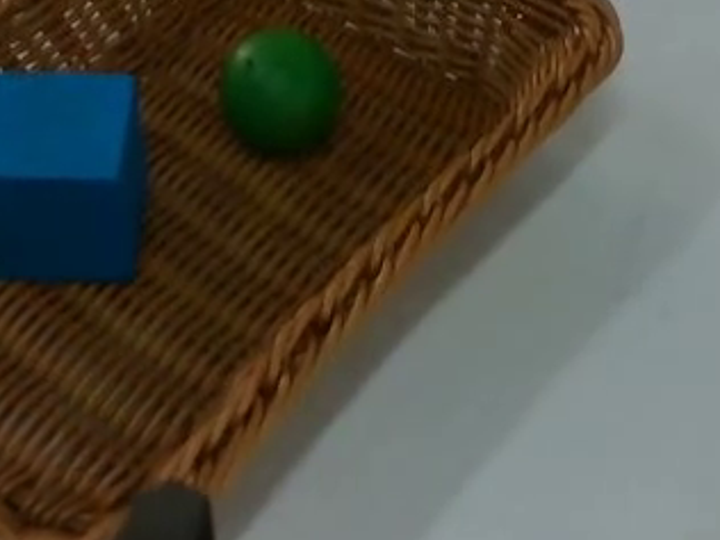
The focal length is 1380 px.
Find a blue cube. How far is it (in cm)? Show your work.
Pixel: (58, 144)
Edge pixels: (55, 74), (55, 281)
Size in the image = 281 - 74 = 207 px
Physical size ~ 7.0 cm
Distance = focal length * physical size / size in the image = 1380 * 7.0 / 207 = 46.7 cm
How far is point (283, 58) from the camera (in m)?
0.488
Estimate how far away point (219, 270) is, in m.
0.477
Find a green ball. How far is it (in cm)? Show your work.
Pixel: (281, 76)
Edge pixels: (282, 28), (282, 153)
Size in the image = 153 - 28 = 125 px
Physical size ~ 4.5 cm
Distance = focal length * physical size / size in the image = 1380 * 4.5 / 125 = 49.7 cm
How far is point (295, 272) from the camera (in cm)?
47.6
